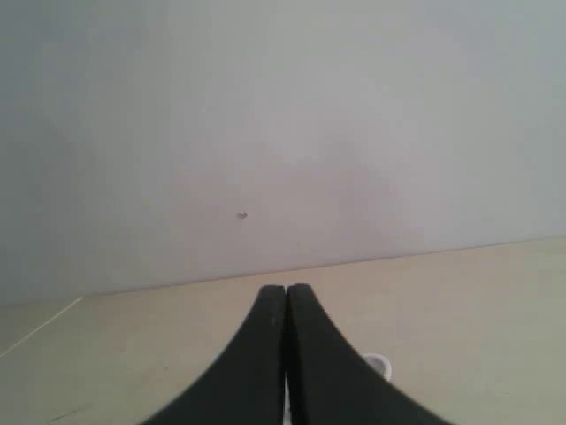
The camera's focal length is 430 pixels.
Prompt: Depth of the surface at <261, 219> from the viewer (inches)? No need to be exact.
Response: ~31 in

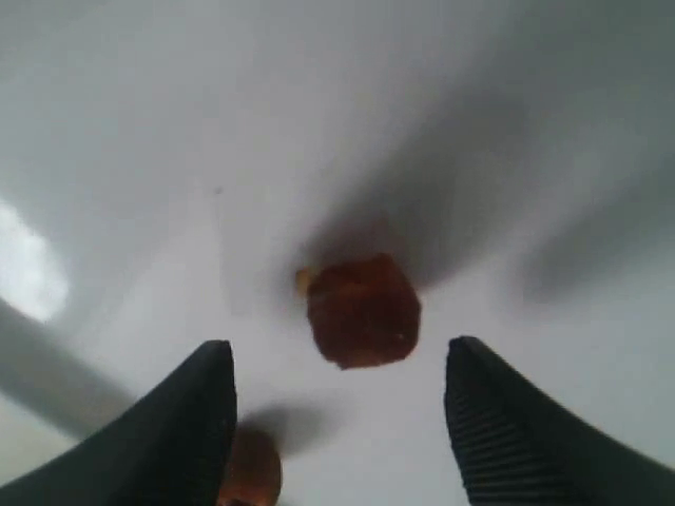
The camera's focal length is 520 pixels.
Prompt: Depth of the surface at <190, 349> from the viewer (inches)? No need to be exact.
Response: ~5 in

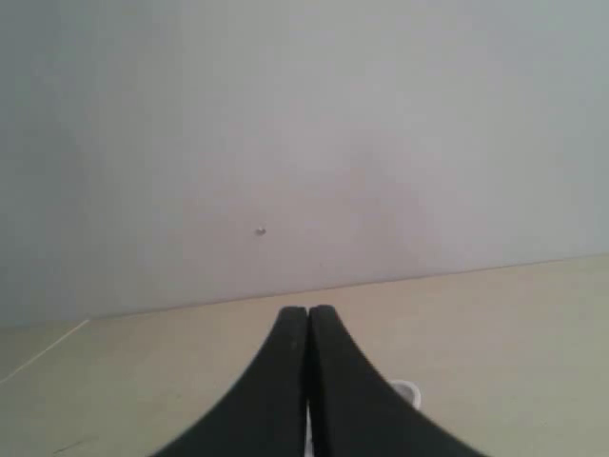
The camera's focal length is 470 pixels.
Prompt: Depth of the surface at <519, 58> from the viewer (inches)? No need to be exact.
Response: ~22 in

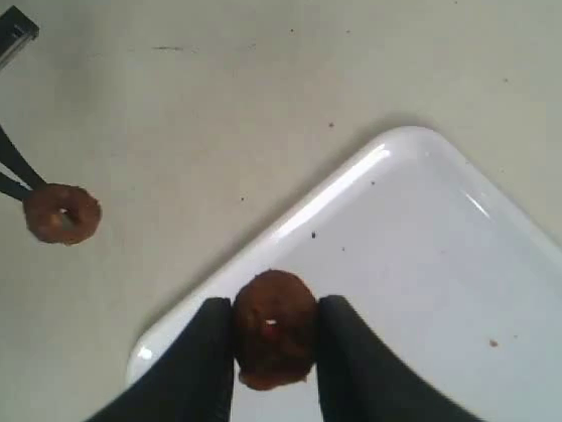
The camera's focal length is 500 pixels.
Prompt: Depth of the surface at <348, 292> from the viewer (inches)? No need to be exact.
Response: ~11 in

